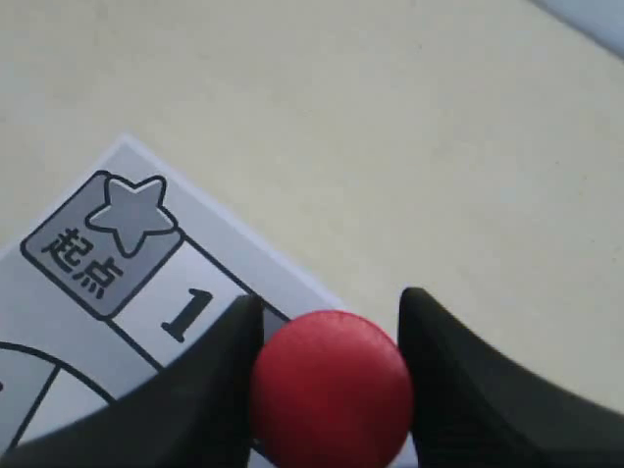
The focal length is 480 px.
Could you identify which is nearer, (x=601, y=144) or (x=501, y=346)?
(x=501, y=346)

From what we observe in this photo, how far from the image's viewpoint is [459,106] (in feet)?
0.807

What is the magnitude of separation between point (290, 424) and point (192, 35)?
21.3cm

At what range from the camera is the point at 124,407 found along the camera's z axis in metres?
0.070

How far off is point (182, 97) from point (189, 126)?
1.6 centimetres

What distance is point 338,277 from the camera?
0.217 meters

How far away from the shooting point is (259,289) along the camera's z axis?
213mm

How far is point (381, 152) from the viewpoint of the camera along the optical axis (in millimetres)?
235

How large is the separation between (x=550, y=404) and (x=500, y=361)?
1.5 centimetres

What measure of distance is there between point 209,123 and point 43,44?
93 mm

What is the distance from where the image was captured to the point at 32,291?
207mm

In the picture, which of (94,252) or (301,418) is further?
(94,252)

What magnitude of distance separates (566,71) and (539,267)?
11.1 cm

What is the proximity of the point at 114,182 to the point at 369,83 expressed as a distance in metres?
0.133

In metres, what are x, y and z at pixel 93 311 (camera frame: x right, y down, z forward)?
(-0.092, 0.032, 0.206)

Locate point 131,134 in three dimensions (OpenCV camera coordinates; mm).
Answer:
(-85, -47, 229)

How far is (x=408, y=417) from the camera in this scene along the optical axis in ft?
0.313

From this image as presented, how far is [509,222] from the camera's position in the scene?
0.230 m

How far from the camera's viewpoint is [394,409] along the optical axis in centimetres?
9.4

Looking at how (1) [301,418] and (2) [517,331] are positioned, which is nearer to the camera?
(1) [301,418]

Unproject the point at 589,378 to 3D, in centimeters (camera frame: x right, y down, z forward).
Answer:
(11.9, 6.2, 21.3)

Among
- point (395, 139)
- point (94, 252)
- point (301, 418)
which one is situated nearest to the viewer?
point (301, 418)

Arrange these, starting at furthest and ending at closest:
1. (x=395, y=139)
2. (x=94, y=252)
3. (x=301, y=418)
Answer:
1. (x=395, y=139)
2. (x=94, y=252)
3. (x=301, y=418)
